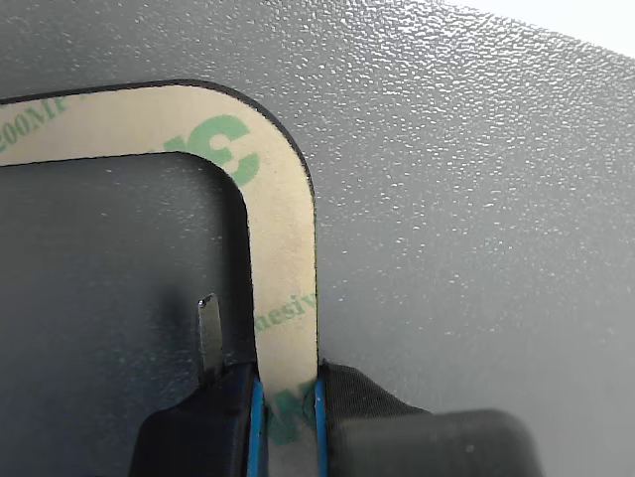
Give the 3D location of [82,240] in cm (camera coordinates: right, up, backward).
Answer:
(-4.6, 0.2, -12.1)

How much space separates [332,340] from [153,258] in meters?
0.038

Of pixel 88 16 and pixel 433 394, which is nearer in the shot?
pixel 88 16

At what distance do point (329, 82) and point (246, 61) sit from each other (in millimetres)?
15

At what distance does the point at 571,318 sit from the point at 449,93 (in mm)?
56

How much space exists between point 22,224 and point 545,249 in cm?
10.2

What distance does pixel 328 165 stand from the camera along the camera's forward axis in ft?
0.389

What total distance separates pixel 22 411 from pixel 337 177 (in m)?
0.088

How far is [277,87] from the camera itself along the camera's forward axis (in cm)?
11.2

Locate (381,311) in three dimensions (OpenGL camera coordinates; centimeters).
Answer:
(1.0, -1.1, -13.2)

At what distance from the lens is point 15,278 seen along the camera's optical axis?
4.83 inches

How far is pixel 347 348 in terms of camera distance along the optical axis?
0.444 ft

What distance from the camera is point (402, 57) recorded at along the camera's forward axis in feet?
0.363

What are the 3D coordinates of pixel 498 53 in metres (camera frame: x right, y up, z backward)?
(0.030, 0.035, -0.111)

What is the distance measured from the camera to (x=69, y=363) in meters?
0.132

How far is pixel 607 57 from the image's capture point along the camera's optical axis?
0.374 feet

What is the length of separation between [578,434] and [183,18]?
12.8 centimetres

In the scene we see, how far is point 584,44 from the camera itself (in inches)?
4.42

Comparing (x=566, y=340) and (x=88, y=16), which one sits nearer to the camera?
(x=88, y=16)

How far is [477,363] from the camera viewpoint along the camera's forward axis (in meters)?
0.140
